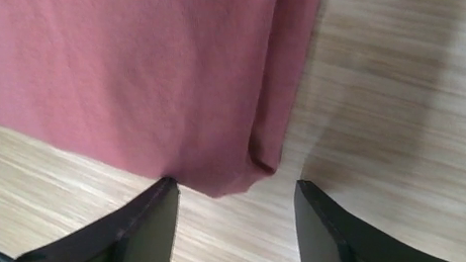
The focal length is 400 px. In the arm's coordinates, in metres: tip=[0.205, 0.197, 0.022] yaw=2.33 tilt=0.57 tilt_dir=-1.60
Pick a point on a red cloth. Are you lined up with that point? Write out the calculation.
Red cloth: at (132, 33)
Going straight down, the gripper lands at: (233, 187)
Offset right in the image ≈ -0.030 m
Offset up in the image ≈ 0.056 m
Image right, in the arm's axes = (cos(yaw), sin(yaw)) = (cos(2.33), sin(2.33)) = (-0.688, 0.725)
Image up, in the arm's axes = (-sin(yaw), cos(yaw)) = (-0.725, -0.688)
Move = offset right × image right + offset up × image up = -0.030 × (-0.688, 0.725) + 0.056 × (-0.725, -0.688) = (-0.020, -0.060) m
New position = tip + move = (0.205, 0.197) + (-0.020, -0.060) = (0.185, 0.137) m
Length of the move = √((-0.020)² + (-0.060)²) = 0.063 m
Lined up (within 0.02 m)? 0.063 ≥ 0.02, so no
